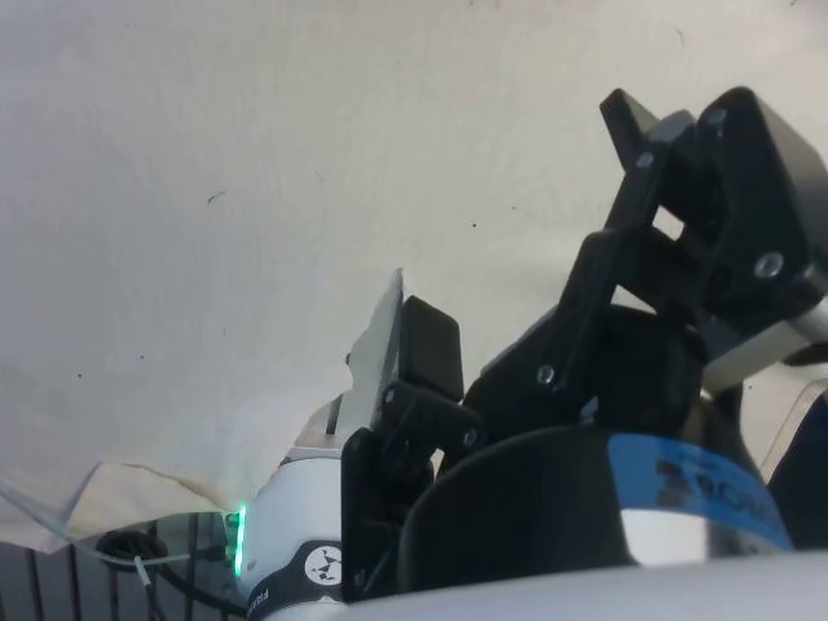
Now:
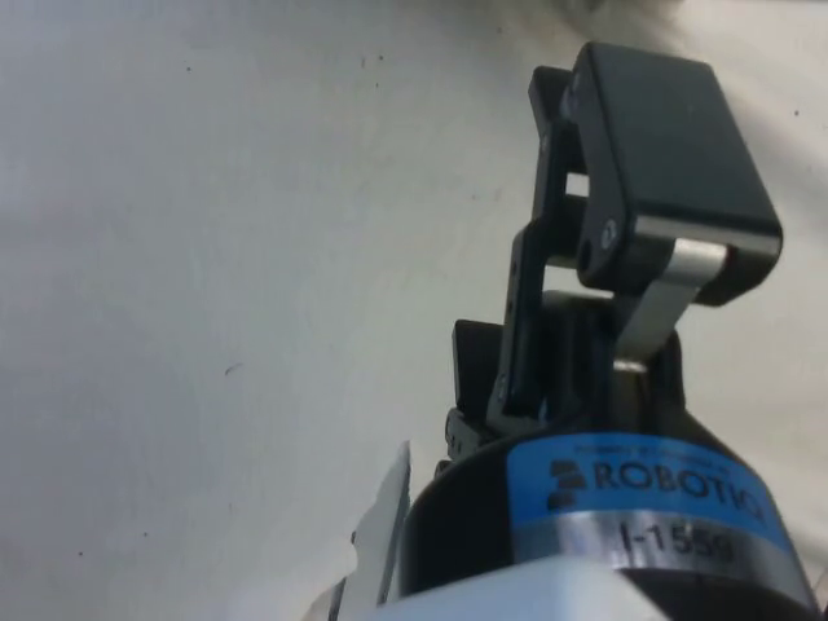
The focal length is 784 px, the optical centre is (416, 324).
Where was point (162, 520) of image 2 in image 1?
[158, 344]
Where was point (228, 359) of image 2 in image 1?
[209, 185]
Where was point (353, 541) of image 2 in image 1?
[348, 362]
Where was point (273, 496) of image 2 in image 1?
[267, 321]
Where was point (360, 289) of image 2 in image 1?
[346, 109]
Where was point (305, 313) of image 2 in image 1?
[288, 136]
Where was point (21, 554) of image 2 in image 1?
[21, 376]
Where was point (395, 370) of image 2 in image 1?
[385, 196]
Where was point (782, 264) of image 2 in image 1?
[803, 77]
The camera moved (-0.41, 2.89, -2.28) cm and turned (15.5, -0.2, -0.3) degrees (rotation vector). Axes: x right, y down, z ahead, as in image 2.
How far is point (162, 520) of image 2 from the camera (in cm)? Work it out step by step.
Same point in image 1: (158, 344)
Lens distortion: small
Without the rotation = (158, 344) rotated by (-15.5, 0.2, 0.3) degrees = (149, 562)
Parallax in y = 562 - 520 = 42 px
Pixels from centre = 562 - 324 = 238 px
Depth = (focal length * move down - pixels from centre * move ahead) / parallax = (784 * 2.89 - 238 * (-2.28)) / 42 = (2265.76 - (-542.64)) / 42 = 2808.4 / 42 = 66.9 cm
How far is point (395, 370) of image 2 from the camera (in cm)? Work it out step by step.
Same point in image 1: (385, 196)
Lens distortion: small
Without the rotation = (385, 196) rotated by (-15.5, 0.2, 0.3) degrees = (388, 409)
Parallax in y = 409 - 370 = 39 px
Pixels from centre = 409 - 324 = 85 px
Depth = (focal length * move down - pixels from centre * move ahead) / parallax = (784 * 2.89 - 85 * (-2.28)) / 39 = (2265.76 - (-193.8)) / 39 = 2459.56 / 39 = 63.1 cm
